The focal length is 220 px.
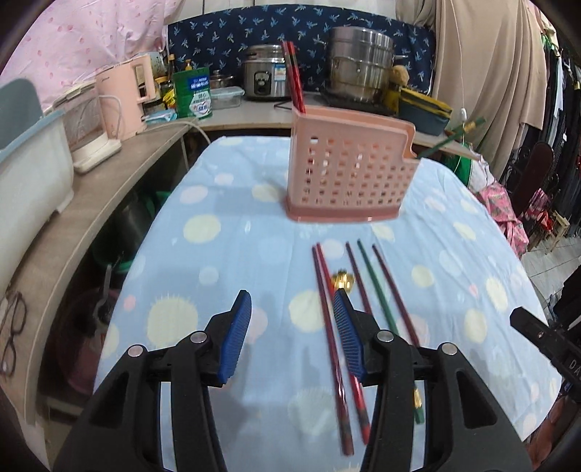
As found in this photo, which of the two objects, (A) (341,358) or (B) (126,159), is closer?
(A) (341,358)

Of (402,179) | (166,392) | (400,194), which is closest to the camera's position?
(166,392)

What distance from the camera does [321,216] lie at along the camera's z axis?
309mm

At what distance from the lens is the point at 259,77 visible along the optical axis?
0.717m

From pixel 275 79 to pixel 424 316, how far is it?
90.5 cm

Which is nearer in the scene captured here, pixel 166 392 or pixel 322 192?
pixel 166 392

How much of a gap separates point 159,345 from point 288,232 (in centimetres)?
20.8

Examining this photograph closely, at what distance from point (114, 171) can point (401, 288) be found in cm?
53.7

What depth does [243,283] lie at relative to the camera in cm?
23.5

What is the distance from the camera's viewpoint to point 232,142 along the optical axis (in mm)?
503

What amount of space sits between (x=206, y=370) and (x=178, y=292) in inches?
7.28

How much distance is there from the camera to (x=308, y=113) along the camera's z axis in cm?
25.6

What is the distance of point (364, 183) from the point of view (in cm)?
27.5

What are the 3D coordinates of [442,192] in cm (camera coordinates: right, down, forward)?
(34.1, -9.7, 41.5)

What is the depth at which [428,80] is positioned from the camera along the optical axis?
0.792m

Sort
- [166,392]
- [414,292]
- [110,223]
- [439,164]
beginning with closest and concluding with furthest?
[166,392], [414,292], [110,223], [439,164]

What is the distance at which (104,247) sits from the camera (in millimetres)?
441

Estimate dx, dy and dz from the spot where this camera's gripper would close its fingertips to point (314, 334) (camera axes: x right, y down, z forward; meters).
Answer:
(0.023, 0.060, 0.069)

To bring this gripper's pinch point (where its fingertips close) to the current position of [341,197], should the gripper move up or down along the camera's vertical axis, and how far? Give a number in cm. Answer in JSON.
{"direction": "up", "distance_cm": 8.5}

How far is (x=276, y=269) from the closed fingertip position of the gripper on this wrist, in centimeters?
12.1

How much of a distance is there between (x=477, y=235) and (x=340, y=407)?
38.8 centimetres

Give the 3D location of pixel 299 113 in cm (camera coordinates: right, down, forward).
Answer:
(0.9, -13.2, 21.6)

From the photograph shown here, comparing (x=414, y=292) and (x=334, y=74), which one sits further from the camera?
(x=334, y=74)

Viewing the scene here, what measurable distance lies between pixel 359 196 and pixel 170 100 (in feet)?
3.028

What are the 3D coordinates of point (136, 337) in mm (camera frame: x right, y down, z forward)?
(-160, 106, 173)

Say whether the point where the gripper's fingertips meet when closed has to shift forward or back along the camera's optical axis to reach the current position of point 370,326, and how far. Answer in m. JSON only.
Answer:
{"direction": "back", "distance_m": 0.048}

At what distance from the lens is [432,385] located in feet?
0.168
